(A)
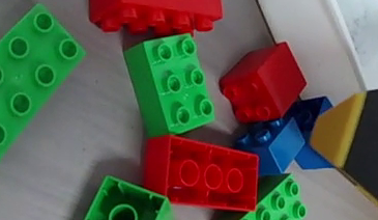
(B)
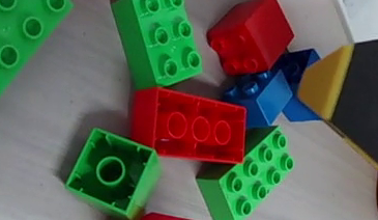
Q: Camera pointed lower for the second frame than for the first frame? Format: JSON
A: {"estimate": "yes"}
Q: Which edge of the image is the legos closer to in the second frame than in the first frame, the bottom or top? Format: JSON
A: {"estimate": "top"}
